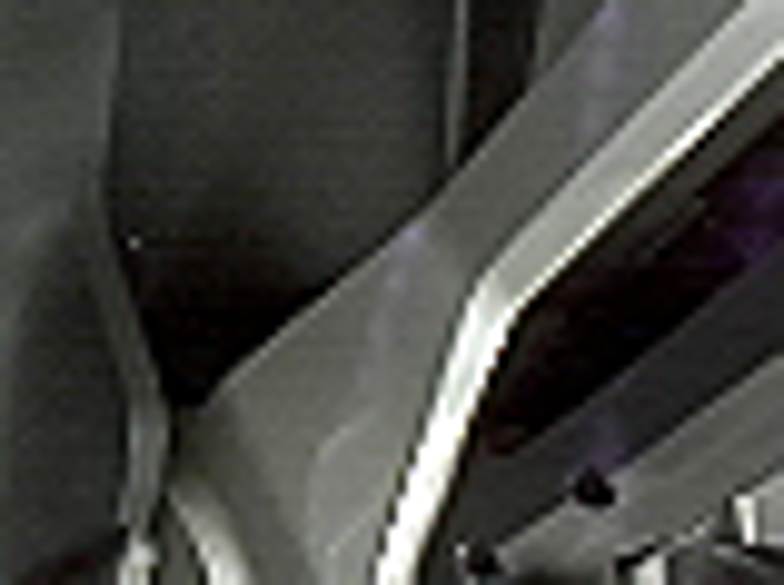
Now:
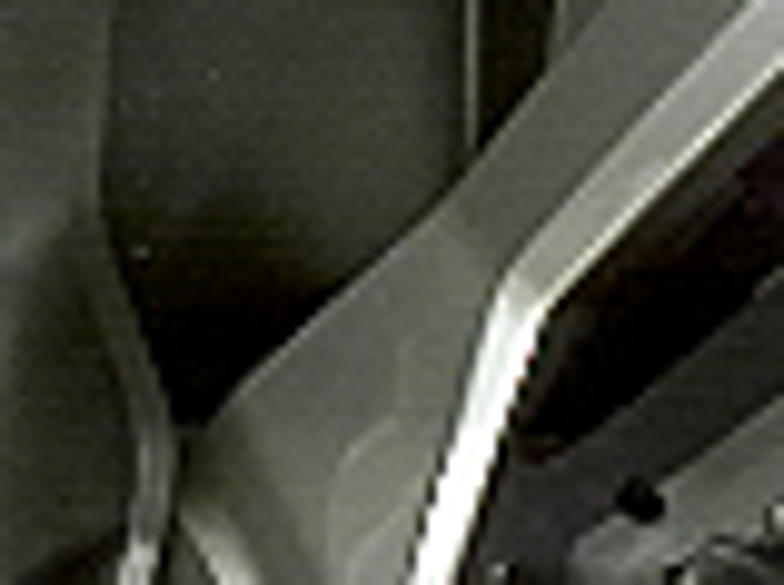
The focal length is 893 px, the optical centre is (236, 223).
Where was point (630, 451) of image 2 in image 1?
[586, 443]
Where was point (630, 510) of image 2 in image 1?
[583, 499]
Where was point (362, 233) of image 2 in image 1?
[347, 234]
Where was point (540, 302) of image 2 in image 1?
[511, 304]
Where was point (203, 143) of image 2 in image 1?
[200, 143]
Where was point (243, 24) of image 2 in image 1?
[242, 30]
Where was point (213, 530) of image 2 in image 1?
[201, 510]
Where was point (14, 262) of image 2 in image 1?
[18, 249]
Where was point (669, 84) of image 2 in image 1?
[637, 108]
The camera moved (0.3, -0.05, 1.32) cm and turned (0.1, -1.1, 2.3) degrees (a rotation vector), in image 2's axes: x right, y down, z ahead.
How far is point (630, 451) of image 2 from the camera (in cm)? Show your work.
Match in image 1: (586, 443)
Lens distortion: small
Corrected for the turn = (586, 443) rotated by (-0.1, 1.1, -2.3) degrees = (615, 432)
Shift in y = 432 - 451 = -19 px
Pixels from centre = 432 - 223 = 209 px
Depth = (focal length × move down - pixels from centre × move ahead) / shift = (893 × (-0.05) - 209 × 1.32) / (-19) = (-44.65 - 275.88) / (-19) = -320.53 / (-19) = 16.9 cm
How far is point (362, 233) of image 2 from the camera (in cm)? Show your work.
Match in image 1: (347, 234)
Lens distortion: small
Corrected for the turn = (347, 234) rotated by (-0.1, 1.1, -2.3) degrees = (365, 231)
Shift in x = 365 - 362 = 3 px, too small to triangulate
Depth by eye ≈ 34.3 cm
